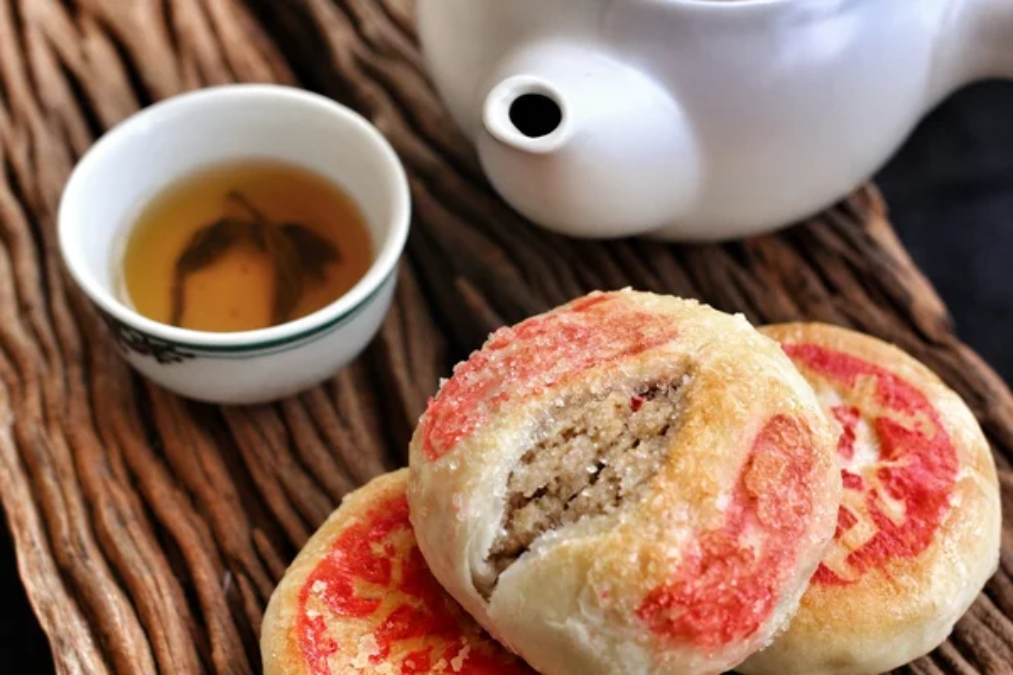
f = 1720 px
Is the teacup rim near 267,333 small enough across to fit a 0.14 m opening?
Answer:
Yes.
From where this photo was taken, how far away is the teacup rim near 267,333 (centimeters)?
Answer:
Depth: 30 cm.
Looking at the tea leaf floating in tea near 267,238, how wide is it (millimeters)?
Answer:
I'd estimate 25 mm.
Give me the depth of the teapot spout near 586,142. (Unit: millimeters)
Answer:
Roughly 295 mm.
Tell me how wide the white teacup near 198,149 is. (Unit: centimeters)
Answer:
Somewhere near 7 cm.
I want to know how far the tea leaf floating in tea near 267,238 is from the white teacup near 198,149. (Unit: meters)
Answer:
Around 0.02 m, point to point.
